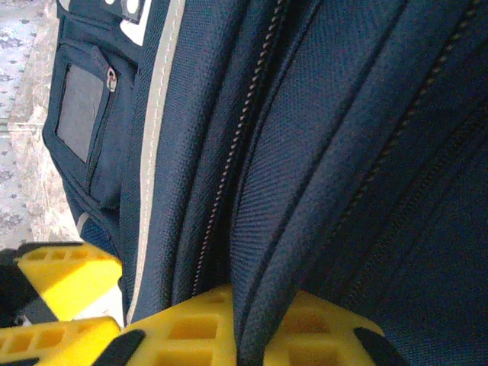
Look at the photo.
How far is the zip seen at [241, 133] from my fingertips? 0.054 m
